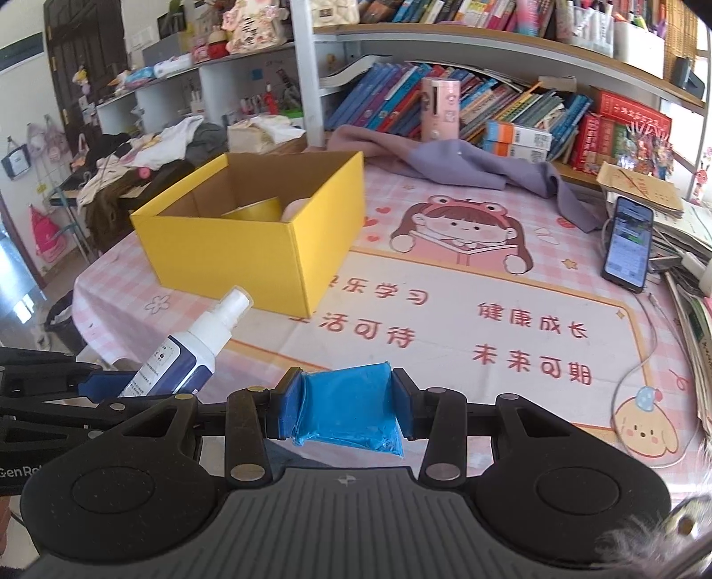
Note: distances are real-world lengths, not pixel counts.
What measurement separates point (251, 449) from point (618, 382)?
362mm

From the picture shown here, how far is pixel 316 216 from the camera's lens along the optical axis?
0.322m

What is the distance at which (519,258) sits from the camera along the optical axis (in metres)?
0.413

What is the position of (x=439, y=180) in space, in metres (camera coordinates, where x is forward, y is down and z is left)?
(0.591, -0.222, -0.180)

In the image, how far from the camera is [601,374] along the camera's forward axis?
262mm

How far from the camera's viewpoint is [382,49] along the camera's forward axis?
29.67 inches

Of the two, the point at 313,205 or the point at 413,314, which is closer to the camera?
the point at 313,205

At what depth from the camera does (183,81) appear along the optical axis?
106.4 cm

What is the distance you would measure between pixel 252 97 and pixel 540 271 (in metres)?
1.006

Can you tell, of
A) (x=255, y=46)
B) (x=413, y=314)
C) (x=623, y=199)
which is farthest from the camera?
(x=255, y=46)

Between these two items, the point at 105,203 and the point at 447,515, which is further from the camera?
the point at 105,203

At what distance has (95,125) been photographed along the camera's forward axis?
4.772 feet

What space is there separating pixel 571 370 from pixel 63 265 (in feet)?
9.565

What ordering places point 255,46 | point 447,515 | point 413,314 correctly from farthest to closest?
point 255,46, point 413,314, point 447,515

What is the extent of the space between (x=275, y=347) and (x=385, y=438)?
0.232 m

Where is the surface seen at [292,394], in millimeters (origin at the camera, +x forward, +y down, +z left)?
(109, 33, 18)

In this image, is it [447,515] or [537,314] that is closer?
[447,515]

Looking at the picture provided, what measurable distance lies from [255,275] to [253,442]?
0.281 meters

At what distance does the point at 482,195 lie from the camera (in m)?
0.566

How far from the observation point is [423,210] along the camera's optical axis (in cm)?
52.4

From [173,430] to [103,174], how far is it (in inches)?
41.80

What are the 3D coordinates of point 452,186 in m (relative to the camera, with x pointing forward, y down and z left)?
(0.591, -0.211, -0.205)

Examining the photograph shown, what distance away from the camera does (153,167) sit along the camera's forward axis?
767 millimetres
